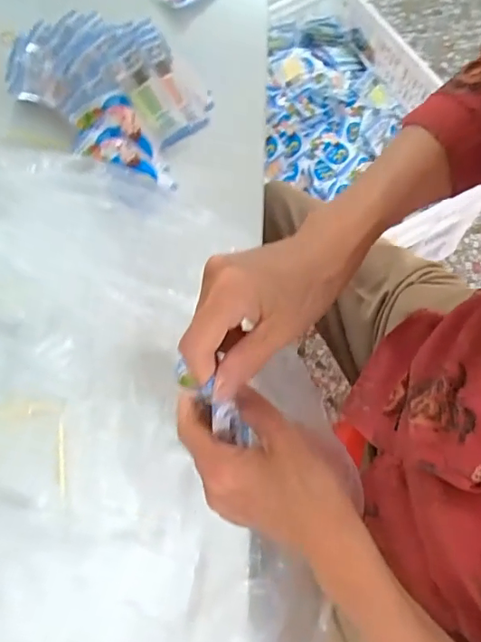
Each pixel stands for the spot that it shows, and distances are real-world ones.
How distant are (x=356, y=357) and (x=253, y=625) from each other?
0.331 m

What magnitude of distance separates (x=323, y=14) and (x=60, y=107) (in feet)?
2.878

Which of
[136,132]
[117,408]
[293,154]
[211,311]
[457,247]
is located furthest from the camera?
[457,247]

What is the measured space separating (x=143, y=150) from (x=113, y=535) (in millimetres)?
372

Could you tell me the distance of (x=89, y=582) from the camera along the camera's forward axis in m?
0.401

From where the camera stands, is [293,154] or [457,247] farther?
[457,247]

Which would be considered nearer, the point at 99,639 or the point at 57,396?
the point at 99,639

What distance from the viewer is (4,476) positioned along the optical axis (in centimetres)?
44.4

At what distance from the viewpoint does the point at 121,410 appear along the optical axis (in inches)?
17.78

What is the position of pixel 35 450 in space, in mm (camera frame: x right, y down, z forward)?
(-176, 113, 451)

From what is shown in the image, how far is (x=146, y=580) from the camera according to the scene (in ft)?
1.328

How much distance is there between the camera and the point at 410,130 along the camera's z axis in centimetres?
35.4

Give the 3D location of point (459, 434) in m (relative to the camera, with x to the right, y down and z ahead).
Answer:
(0.144, 0.075, 0.330)

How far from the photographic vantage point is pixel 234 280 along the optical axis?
288 mm

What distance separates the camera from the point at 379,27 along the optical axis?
1.081 metres

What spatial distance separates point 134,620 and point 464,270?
1.053 meters

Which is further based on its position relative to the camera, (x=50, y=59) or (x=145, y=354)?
(x=50, y=59)

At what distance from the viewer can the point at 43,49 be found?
0.562 metres

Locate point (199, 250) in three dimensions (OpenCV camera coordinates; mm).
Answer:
(-37, -64, 471)

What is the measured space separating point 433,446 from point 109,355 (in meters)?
0.276

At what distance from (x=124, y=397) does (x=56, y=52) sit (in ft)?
1.258

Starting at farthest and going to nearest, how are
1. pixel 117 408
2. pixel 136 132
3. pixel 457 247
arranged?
pixel 457 247
pixel 136 132
pixel 117 408

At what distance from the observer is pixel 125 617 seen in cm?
39.5
